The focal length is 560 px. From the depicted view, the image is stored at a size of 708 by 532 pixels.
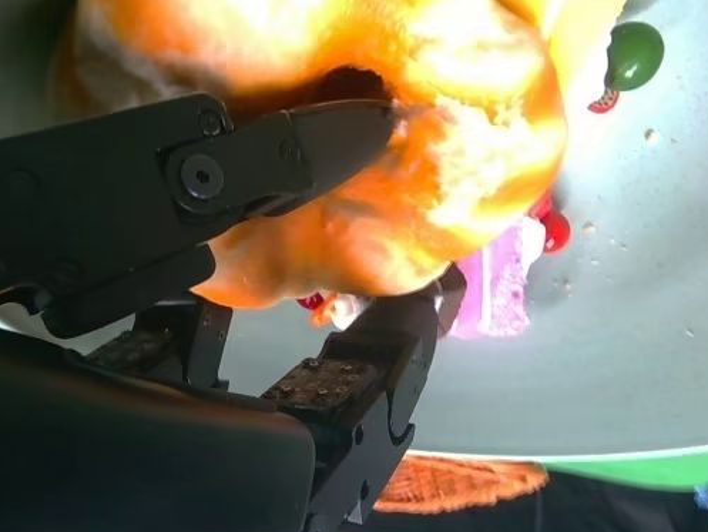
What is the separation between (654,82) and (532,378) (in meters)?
0.107

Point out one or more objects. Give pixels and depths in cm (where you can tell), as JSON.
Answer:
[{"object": "bowl", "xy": [688, 313], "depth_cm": 17.1}, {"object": "bread", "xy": [460, 141]}]

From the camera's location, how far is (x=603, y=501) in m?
0.949

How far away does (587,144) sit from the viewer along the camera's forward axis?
18.2 centimetres

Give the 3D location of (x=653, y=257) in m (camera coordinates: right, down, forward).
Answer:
(0.097, -0.003, 0.184)

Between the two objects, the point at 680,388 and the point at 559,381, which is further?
the point at 559,381

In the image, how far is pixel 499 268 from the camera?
0.634 feet

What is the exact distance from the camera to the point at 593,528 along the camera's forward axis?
0.923 m

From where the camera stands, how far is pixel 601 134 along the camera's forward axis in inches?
7.03

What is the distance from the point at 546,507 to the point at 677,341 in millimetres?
872

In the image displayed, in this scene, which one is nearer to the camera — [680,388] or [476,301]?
[680,388]

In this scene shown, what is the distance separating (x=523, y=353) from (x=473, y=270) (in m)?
0.046

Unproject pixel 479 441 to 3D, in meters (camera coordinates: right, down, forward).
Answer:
(0.048, 0.067, 0.211)

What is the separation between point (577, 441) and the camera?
0.187 metres

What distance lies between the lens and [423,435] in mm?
217

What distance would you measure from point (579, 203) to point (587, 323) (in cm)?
4.3

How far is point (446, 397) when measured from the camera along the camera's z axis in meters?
0.221
